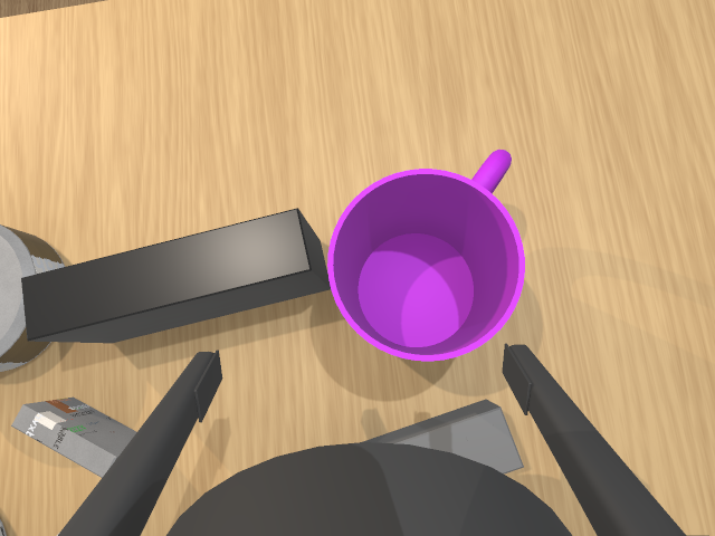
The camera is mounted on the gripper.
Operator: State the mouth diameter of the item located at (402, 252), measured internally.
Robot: 7.2 cm
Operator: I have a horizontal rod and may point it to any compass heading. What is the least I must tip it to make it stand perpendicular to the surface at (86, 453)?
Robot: 90°
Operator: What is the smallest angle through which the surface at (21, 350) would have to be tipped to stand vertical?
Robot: 0°
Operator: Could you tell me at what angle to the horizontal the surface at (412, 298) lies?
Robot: 0°
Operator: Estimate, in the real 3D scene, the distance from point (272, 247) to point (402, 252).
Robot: 8.8 cm
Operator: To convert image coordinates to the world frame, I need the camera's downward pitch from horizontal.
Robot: 79°
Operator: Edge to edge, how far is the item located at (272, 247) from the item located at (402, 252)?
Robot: 1.0 cm
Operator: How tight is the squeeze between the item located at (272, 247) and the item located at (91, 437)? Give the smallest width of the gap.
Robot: 3.7 cm
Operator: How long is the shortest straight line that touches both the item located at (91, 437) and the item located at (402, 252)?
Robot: 13.2 cm
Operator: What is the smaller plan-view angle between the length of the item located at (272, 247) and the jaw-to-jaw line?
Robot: 12°
